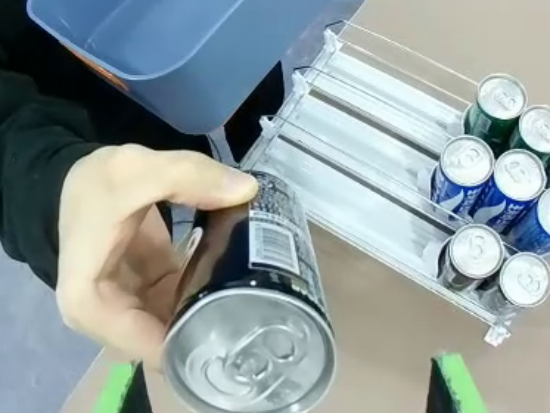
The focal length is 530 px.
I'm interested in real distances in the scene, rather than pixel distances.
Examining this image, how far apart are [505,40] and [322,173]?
318 millimetres

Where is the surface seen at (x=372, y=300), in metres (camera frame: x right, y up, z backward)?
(0.112, -0.108, -0.597)

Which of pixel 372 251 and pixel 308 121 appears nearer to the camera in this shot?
pixel 372 251

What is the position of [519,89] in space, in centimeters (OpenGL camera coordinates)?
(24.7, 11.9, -48.8)

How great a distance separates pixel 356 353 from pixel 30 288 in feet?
4.70

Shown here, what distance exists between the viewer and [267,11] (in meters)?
0.36

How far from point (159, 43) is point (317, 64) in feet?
0.94

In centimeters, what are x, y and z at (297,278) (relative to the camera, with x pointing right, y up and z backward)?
(0.7, -2.2, -16.5)

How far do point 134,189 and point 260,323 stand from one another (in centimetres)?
9.7

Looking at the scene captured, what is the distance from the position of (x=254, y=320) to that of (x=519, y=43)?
0.66 metres

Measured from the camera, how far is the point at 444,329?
572mm

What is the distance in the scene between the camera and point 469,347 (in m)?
0.56

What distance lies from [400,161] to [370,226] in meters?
0.09

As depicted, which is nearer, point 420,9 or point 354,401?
point 354,401

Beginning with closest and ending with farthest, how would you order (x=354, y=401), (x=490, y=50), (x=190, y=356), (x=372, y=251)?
1. (x=190, y=356)
2. (x=354, y=401)
3. (x=372, y=251)
4. (x=490, y=50)

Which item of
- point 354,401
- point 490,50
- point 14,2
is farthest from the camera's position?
point 490,50

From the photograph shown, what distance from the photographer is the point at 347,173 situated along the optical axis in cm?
64.2

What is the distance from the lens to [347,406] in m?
0.57

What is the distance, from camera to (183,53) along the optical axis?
1.489ft

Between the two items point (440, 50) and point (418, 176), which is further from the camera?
point (440, 50)

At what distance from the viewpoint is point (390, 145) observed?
639mm

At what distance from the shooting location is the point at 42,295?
5.418ft

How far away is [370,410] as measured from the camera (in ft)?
1.84
